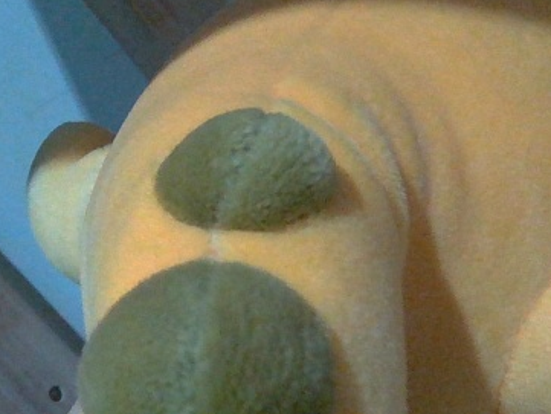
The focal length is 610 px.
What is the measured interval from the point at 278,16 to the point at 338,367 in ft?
0.26

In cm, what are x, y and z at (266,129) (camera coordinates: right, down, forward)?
(-0.1, -0.8, 6.7)

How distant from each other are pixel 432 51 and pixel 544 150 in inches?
1.06

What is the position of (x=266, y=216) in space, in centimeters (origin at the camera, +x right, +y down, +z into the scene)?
(-0.1, 0.1, 6.4)

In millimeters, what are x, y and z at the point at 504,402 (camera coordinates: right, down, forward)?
(41, 35, 111)

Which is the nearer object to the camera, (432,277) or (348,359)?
(348,359)

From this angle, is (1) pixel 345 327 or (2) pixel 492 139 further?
(2) pixel 492 139

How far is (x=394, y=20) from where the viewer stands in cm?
11.9

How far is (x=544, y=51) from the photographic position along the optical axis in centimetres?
13.0

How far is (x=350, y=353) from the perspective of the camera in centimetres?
6.1

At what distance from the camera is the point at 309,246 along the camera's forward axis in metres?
0.07

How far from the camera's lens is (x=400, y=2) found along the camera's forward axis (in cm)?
12.4

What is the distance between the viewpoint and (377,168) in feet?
0.27

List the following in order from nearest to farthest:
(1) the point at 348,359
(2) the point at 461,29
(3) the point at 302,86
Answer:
1. (1) the point at 348,359
2. (3) the point at 302,86
3. (2) the point at 461,29

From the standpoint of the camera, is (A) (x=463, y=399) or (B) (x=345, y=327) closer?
(B) (x=345, y=327)

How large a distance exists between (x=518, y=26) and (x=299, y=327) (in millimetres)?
97

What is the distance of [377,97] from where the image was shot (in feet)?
0.32

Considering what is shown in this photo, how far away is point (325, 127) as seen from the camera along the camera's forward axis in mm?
81

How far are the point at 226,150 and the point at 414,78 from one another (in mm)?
53

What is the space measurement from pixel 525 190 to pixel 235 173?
0.221ft

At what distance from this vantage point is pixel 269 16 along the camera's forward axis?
11.9 cm

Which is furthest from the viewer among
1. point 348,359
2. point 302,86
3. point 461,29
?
point 461,29

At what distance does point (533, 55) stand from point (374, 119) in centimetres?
5.3
